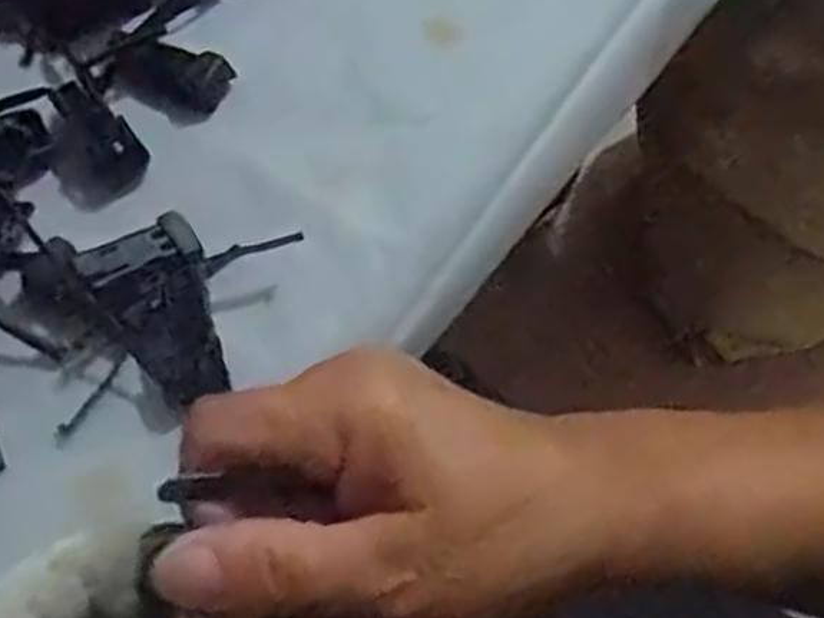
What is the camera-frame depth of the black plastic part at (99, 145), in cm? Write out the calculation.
Edge pixels: (86, 88), (86, 210)
Actual size across the view ≈ 4.6 cm
Apparent size = 210 - 88 = 122 px
Focal length ≈ 970 px
Depth = focal length * actual size / apparent size = 970 * 4.6 / 122 = 36.6 cm
